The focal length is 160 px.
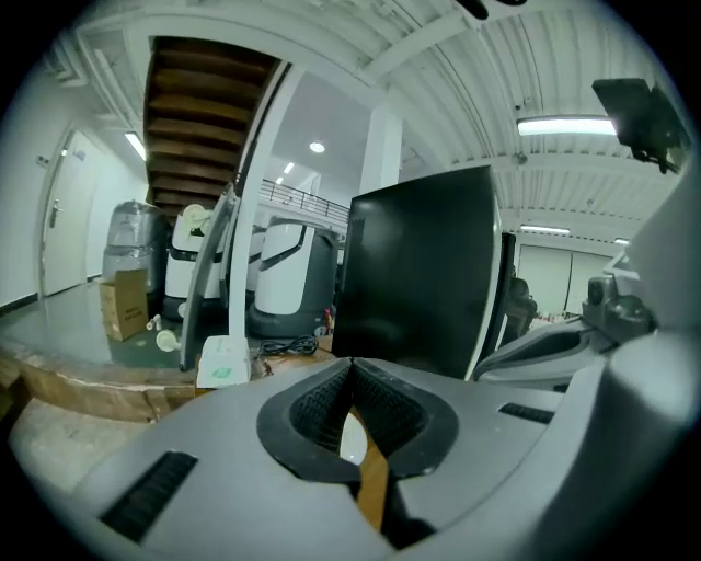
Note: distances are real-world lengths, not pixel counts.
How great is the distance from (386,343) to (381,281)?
167mm

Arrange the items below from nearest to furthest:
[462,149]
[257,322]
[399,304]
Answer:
[399,304], [257,322], [462,149]

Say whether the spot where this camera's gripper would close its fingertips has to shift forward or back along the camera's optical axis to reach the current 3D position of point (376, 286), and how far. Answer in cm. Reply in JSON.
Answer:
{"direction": "forward", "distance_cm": 34.2}

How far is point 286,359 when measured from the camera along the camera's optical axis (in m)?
0.50

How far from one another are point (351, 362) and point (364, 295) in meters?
0.38

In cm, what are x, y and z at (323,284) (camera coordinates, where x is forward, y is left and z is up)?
(176.7, 30.9, -4.5)

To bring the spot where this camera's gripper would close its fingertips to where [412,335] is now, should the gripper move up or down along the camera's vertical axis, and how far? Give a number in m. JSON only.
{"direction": "down", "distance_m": 0.079}

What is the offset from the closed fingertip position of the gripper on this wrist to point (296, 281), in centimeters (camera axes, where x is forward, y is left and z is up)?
(147.0, 55.9, 4.5)

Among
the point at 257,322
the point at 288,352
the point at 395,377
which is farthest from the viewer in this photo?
the point at 257,322

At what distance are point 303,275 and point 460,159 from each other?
4.36 m

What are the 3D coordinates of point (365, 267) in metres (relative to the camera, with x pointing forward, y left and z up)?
(0.484, -0.038, 0.036)

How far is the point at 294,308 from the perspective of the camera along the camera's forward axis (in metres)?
1.59

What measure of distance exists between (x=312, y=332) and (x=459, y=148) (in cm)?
450.2

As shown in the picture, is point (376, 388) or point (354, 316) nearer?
point (376, 388)

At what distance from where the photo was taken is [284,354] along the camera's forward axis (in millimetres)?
533

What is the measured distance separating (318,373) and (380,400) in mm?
36

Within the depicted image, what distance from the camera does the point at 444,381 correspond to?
0.06m

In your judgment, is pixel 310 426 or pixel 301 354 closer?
pixel 310 426

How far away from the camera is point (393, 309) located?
0.41 metres

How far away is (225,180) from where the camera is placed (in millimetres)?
2175

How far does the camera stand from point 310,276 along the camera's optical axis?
1655mm

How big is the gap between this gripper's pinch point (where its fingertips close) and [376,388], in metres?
0.03

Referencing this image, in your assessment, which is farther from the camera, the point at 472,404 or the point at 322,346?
the point at 322,346

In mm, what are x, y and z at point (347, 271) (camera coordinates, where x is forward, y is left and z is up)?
(535, 15, 29)

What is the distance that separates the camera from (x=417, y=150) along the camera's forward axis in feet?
8.73

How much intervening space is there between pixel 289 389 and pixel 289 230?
1.70 metres

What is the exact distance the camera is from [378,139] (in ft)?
6.01
